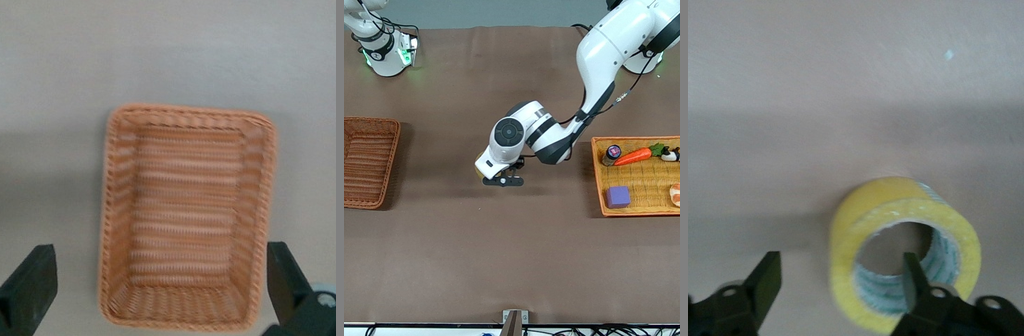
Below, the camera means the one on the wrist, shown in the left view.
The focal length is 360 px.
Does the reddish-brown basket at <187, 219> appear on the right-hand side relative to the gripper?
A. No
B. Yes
B
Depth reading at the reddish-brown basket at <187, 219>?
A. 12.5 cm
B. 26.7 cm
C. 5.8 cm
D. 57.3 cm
D
